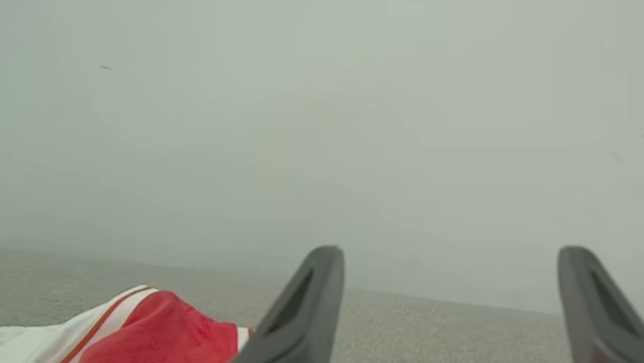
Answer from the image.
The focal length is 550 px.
How far from the camera would you say the surface at (x=117, y=247) is?
800 mm
How far back from the lens is the surface at (x=579, y=102)?
530 mm
Estimate the distance between the camera and the surface at (x=449, y=74).
573 mm
I'd like to know which is nearer the camera: the surface at (x=116, y=6) or the surface at (x=406, y=49).
the surface at (x=406, y=49)
I want to know how far the surface at (x=116, y=6) is from the surface at (x=590, y=208).
587 mm
Can you estimate how far the surface at (x=406, y=49) is from the surface at (x=579, y=102)?
191 mm
Depth of the surface at (x=590, y=208) from the viewer?
551 mm
Estimate the distance between the camera and the surface at (x=198, y=283).
511 mm
